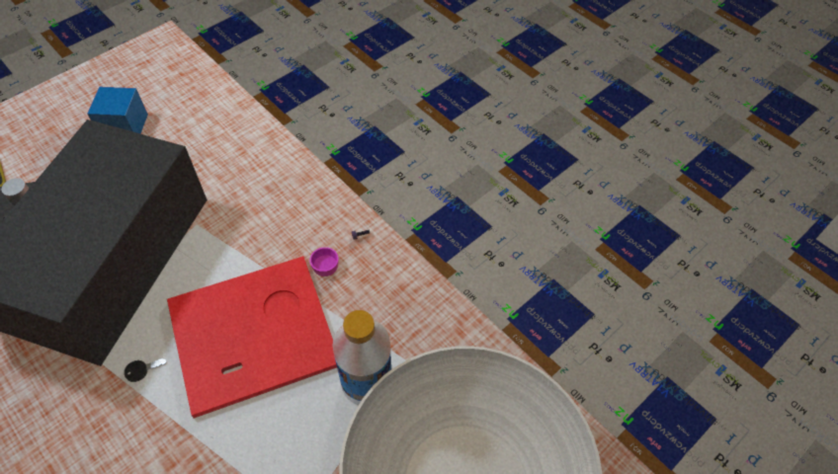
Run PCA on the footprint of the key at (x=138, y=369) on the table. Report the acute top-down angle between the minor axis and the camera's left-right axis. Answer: 49 degrees
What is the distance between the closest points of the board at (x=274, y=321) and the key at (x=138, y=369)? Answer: 16 mm
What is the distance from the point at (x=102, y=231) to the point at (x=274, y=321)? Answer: 214 mm
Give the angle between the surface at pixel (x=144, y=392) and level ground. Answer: 2 degrees
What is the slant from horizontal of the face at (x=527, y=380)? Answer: 62 degrees
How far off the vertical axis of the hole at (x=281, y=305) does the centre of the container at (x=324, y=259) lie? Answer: 78 mm
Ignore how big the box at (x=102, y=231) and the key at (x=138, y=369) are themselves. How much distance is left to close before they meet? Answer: 28 mm
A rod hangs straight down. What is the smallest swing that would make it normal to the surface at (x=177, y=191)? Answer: 90 degrees
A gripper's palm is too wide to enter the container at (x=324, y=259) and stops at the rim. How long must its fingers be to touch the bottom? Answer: 14 mm
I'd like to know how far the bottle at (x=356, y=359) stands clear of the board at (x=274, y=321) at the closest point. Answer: 6 mm
